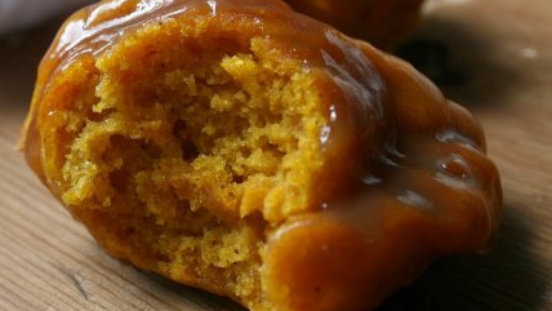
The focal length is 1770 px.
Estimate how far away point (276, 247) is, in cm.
22.8
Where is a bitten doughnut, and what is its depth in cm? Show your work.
Location: (256, 151)
Endpoints: (39, 81), (495, 229)
Apparent size = √((495 − 39)² + (229 − 81)²) = 479 px
Real size ≈ 6.6 cm
Depth = focal length × real size ÷ apparent size = 1770 × 6.6 ÷ 479 = 24.4 cm
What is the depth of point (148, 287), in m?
0.253
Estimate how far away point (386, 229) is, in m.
0.229
